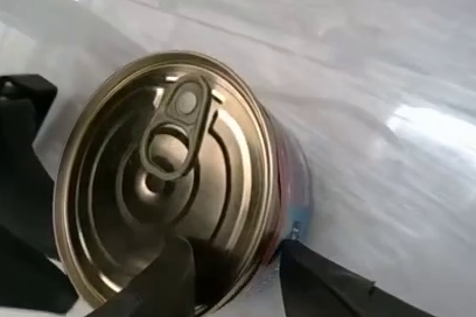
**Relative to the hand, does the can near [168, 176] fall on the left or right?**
left

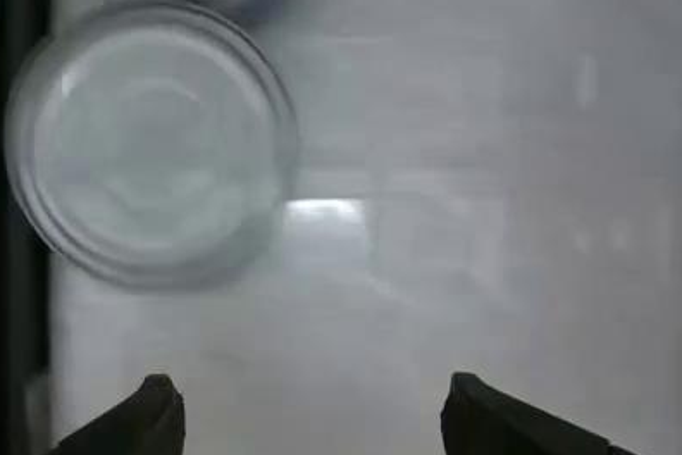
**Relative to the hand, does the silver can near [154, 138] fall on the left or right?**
left

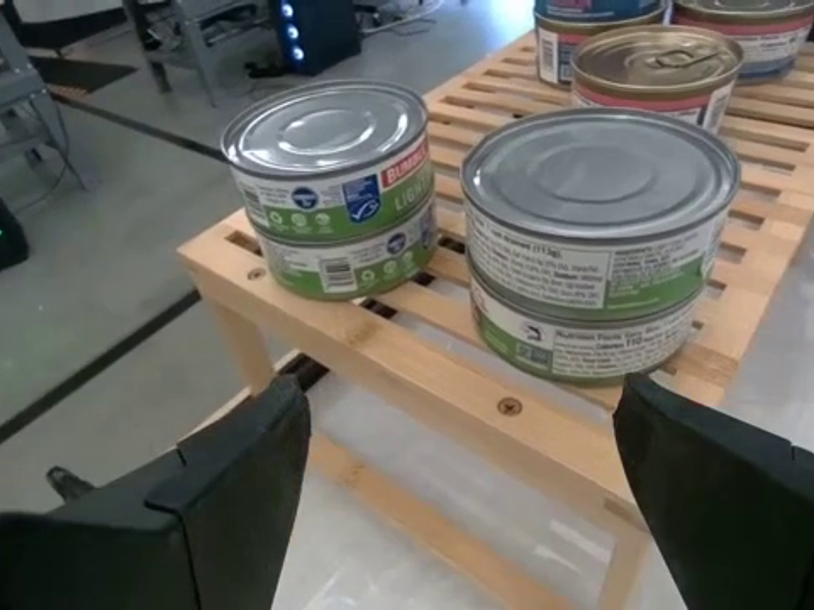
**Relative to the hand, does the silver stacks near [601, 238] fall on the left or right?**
right

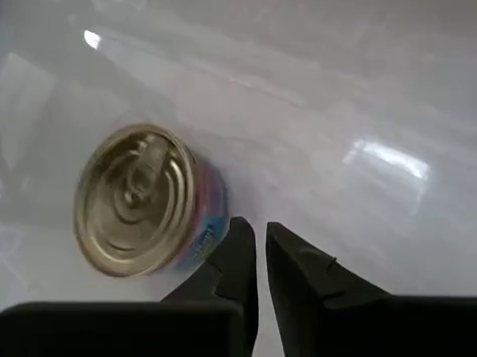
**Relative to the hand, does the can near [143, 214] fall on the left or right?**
left

